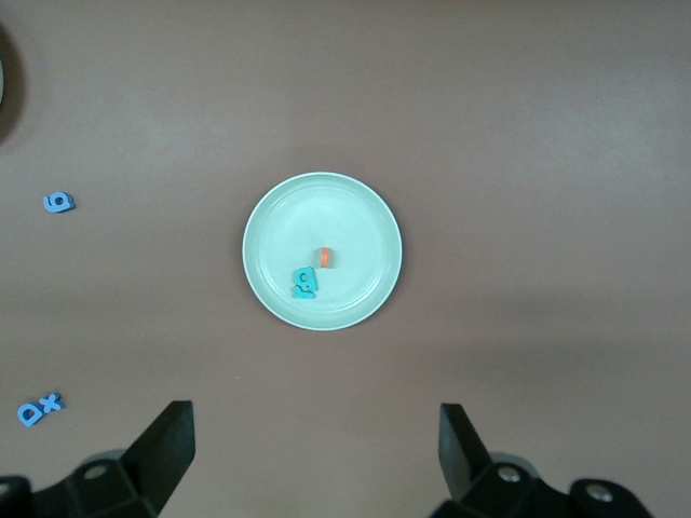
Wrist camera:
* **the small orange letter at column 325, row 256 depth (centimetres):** 53
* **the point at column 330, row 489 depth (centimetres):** 59
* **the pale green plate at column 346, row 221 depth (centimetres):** 53
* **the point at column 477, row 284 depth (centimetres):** 55
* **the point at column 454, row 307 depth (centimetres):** 55
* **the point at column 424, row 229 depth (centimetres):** 54
